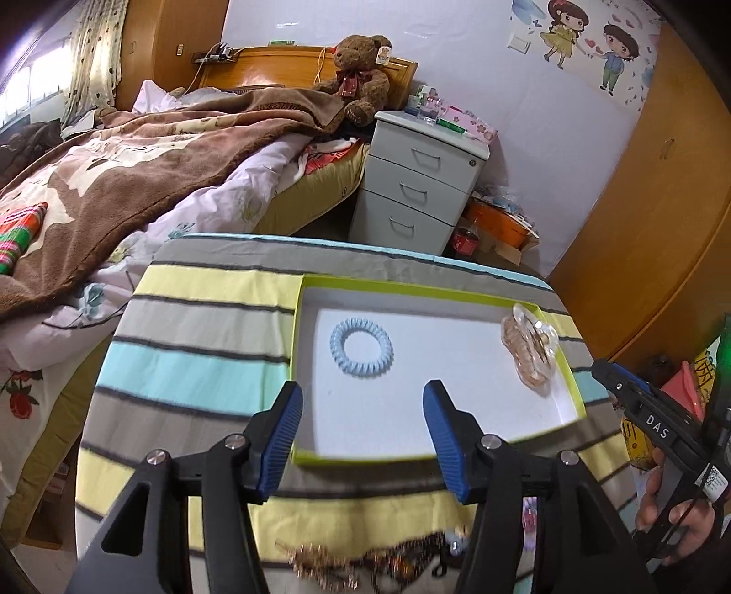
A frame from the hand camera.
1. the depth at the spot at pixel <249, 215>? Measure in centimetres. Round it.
51 cm
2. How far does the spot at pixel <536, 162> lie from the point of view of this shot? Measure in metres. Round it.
0.99 m
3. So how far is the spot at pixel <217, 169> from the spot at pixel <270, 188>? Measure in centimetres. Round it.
15 cm
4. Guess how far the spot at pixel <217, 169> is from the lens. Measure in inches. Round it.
21 in
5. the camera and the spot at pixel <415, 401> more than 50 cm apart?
No
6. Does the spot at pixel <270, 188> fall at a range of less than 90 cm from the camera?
Yes
